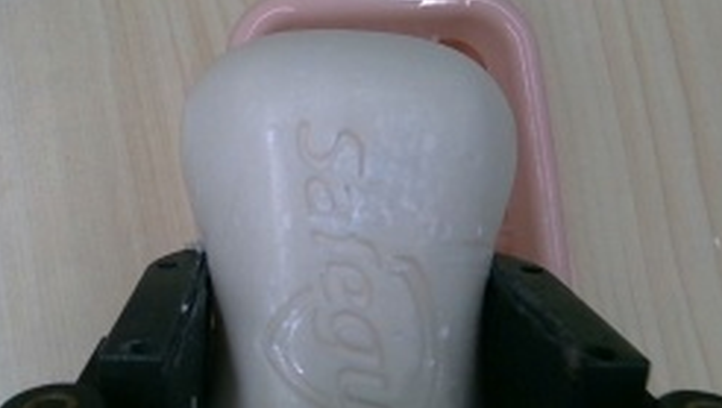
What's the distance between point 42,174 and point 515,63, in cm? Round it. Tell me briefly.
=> distance from point 42,174 to point 515,63 is roughly 14cm
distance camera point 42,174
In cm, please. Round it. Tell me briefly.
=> Along the camera's viewing axis, point 42,174 is 18cm out.
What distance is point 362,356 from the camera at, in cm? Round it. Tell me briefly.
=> From the lens, point 362,356 is about 7cm away.
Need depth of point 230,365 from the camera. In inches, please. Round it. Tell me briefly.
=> Point 230,365 appears at a camera distance of 3in.
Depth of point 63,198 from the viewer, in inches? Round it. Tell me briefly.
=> Looking through the camera, point 63,198 is about 7in away.
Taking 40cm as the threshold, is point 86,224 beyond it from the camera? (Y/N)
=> N
